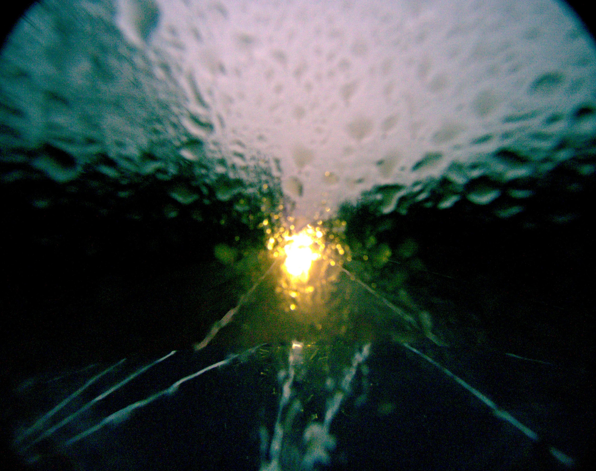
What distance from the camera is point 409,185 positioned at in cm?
3143

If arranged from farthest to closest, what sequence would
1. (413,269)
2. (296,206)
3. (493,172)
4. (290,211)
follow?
(296,206) → (290,211) → (493,172) → (413,269)

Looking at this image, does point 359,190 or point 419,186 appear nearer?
point 419,186

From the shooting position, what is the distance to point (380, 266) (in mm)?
10902

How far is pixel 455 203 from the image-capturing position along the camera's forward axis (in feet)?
69.8

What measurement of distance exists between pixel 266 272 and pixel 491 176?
22209mm

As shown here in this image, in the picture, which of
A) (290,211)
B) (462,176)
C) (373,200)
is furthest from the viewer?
(290,211)

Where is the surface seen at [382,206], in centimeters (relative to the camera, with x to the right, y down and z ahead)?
(1594, -602, 4021)

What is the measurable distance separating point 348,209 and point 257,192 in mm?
27383

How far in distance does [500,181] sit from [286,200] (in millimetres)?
32345

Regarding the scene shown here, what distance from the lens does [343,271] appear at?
9447 mm

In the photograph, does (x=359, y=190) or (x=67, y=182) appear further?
(x=359, y=190)

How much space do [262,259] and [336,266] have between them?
646 centimetres

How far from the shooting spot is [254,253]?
2185cm

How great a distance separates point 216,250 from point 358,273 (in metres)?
20.0

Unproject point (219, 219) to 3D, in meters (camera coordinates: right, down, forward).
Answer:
(-11.18, -2.52, 29.41)

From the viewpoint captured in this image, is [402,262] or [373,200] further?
[373,200]

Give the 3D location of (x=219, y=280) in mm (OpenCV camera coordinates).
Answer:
(-3207, 1725, 8447)

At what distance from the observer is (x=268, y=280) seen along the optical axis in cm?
810

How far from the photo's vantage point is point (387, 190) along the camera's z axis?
122 ft

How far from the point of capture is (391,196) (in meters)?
35.1

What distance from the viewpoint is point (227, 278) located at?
8.79 meters

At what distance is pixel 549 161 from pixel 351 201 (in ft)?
149
